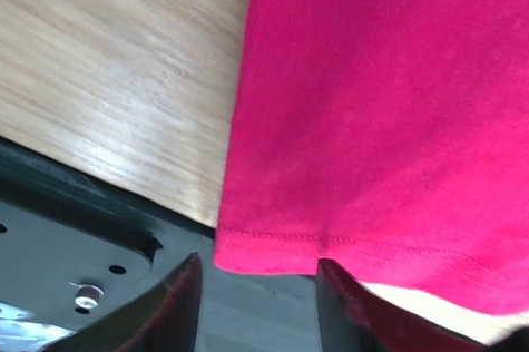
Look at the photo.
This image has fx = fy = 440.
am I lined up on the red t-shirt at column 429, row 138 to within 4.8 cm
no

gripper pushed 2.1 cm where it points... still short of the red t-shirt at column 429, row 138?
no

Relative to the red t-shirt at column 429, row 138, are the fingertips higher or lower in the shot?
lower

